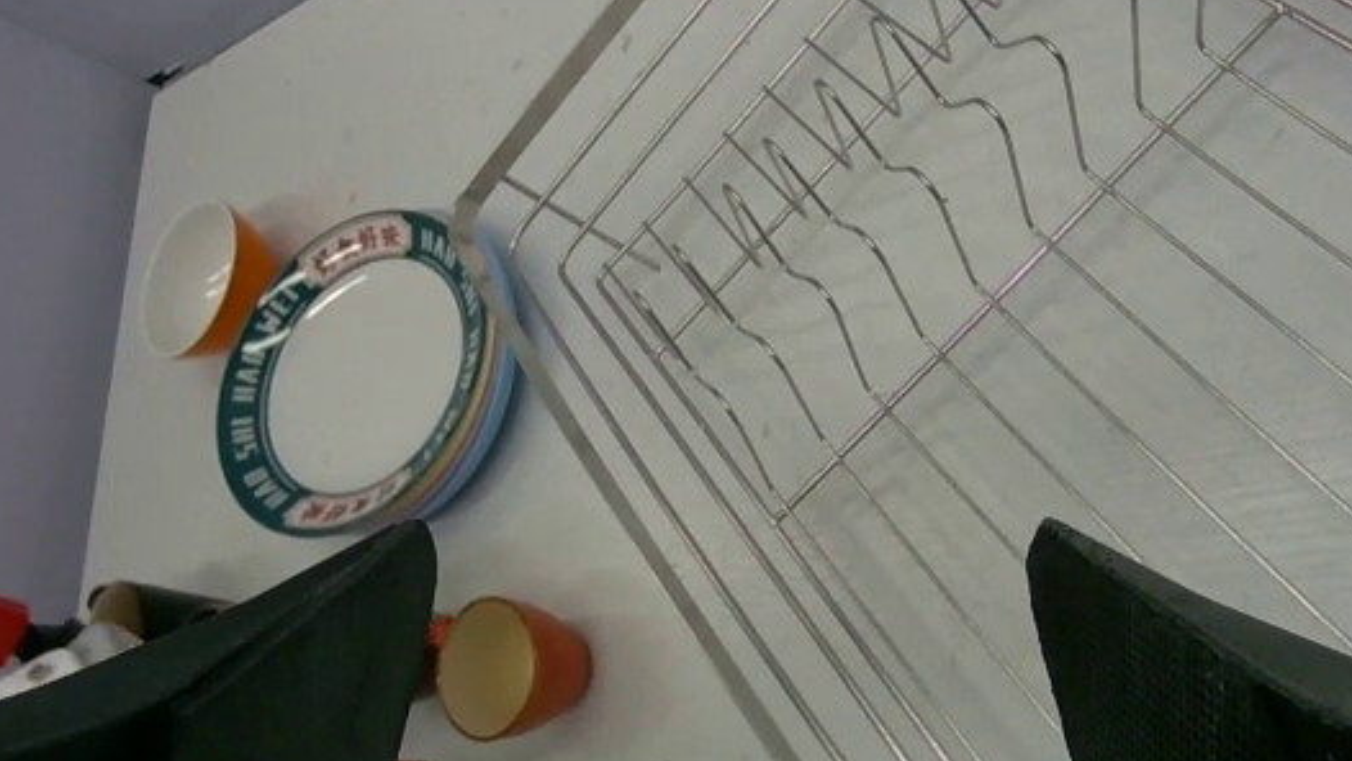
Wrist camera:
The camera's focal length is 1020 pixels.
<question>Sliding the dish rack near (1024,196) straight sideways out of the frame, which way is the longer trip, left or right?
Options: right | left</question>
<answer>left</answer>
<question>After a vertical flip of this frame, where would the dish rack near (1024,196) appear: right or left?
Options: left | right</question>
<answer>right</answer>
